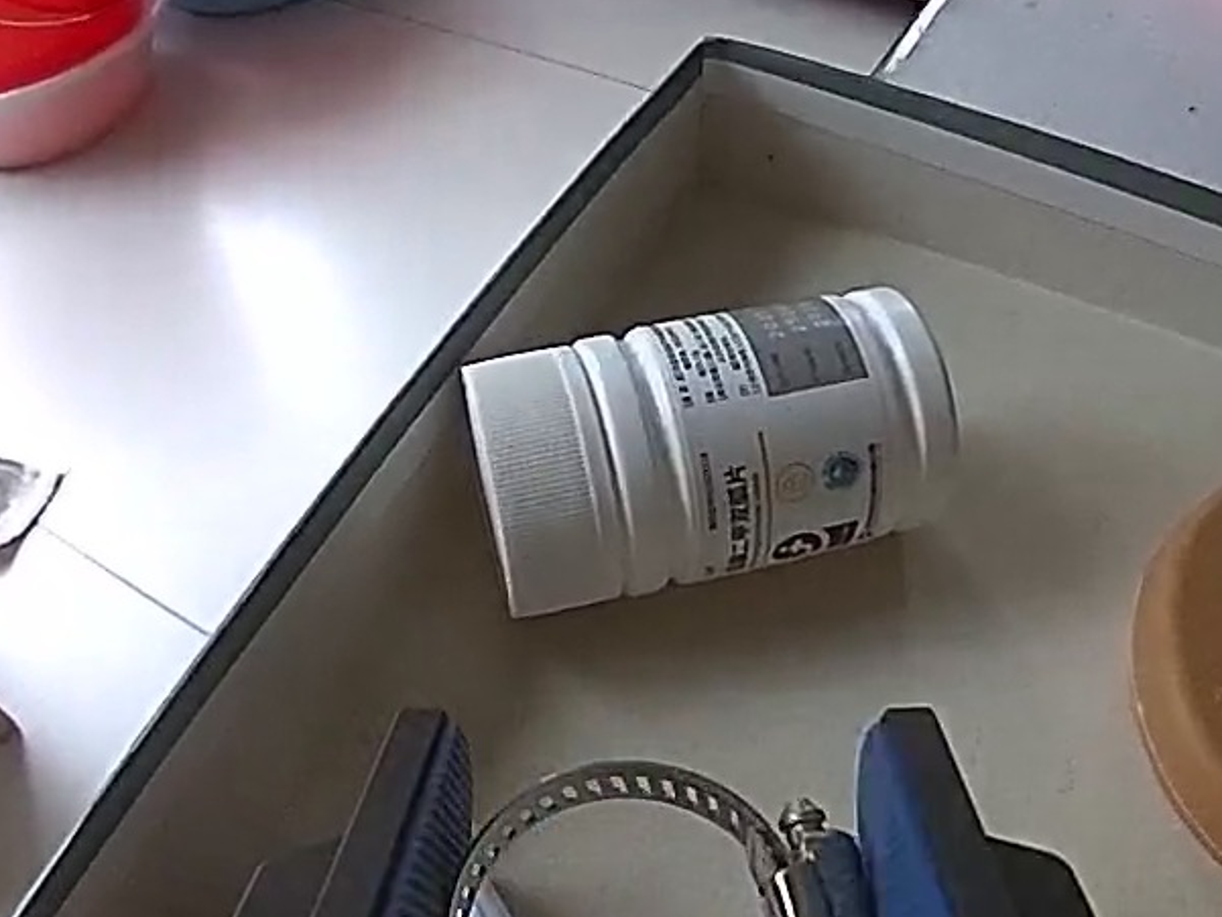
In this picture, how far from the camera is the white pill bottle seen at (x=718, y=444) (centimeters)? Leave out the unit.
17.5
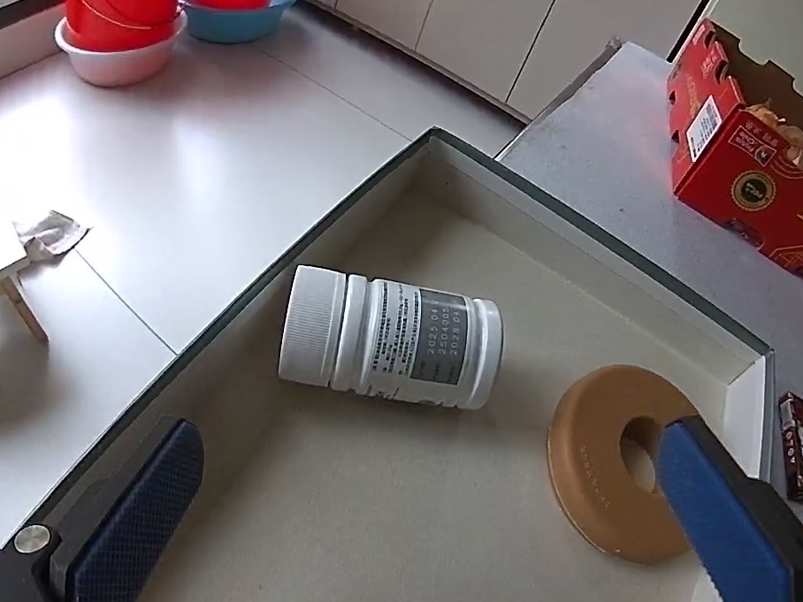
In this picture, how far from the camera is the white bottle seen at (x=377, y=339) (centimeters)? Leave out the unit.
16.6
